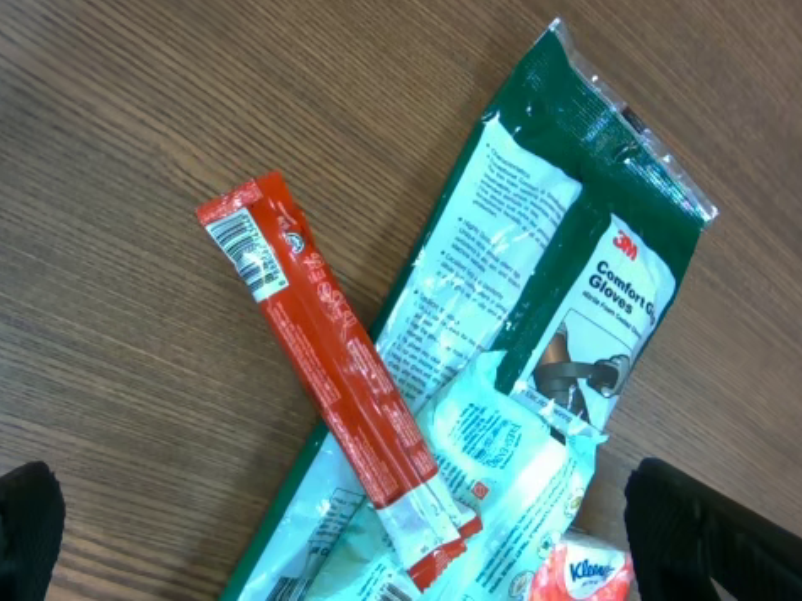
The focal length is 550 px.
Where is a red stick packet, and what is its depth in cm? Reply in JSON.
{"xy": [254, 221], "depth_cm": 19.2}
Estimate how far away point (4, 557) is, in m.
0.07
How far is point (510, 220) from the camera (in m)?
0.23
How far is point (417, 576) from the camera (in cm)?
19.1
